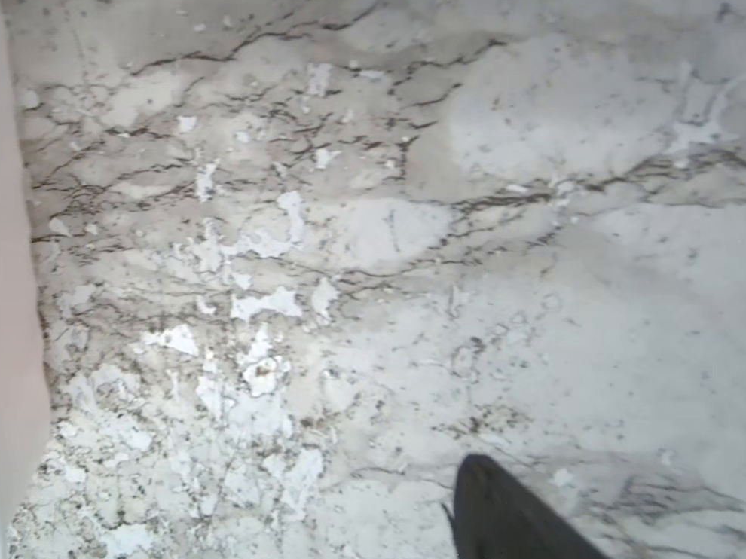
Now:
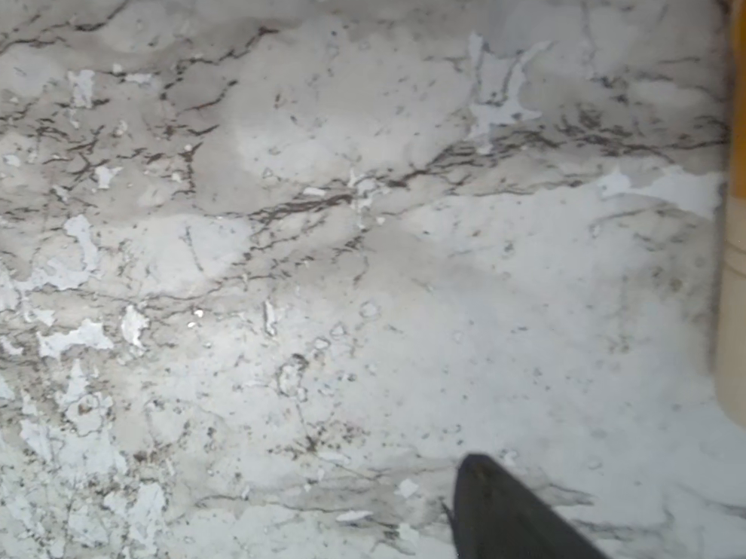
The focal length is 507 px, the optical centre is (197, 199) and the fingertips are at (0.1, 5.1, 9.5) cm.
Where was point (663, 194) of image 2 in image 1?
out of view
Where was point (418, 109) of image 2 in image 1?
[624, 123]
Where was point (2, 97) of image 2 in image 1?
[244, 80]
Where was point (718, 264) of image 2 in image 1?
out of view
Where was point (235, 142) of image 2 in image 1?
[450, 137]
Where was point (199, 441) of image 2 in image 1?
[366, 412]
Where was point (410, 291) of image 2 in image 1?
[592, 288]
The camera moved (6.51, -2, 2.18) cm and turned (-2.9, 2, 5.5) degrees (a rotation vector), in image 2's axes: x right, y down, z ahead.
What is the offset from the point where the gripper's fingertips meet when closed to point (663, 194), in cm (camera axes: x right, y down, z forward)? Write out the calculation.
Match in image 1: out of view, so can't triangulate
Estimated depth ≈ 14.1 cm
Right of the camera = (x - centre x) * depth / focal length = (663 - 197) * 14.1 / 507 = 13.0 cm
Down from the camera = (y - centre y) * depth / focal length = (194 - 199) * 14.1 / 507 = -0.1 cm
Offset = (right, down, depth) - fingertips = (13.0, -0.1, 14.1) - (0.1, 5.1, 9.5) = (12.9, -5.2, 4.6) cm
Would the fingertips close on that exact spot? no
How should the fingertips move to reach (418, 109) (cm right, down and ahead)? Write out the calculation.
Match in image 1: (624, 123)
Lens distortion: small
With the camera's turn undone = (624, 123) rotated by (2.9, -2, -5.5) degrees = (589, 60)
Disparity in x = 589 - 418 = 171 px
Pixels from centre = 589 - 197 = 392 px
Depth = (focal length * move right - pixels from centre * move ahead) / disparity = (507 * 6.51 - 392 * 2.18) / 171 = (3300.57 - 854.56) / 171 = 2446.01 / 171 = 14.3 cm
Right of the camera = (x - centre x) * depth / focal length = (418 - 197) * 14.3 / 507 = 6.2 cm
Down from the camera = (y - centre y) * depth / focal length = (109 - 199) * 14.3 / 507 = -2.5 cm
Offset = (right, down, depth) - fingertips = (6.2, -2.5, 14.3) - (0.1, 5.1, 9.5) = (6.1, -7.6, 4.8) cm
Would the fingertips close on that exact spot? no
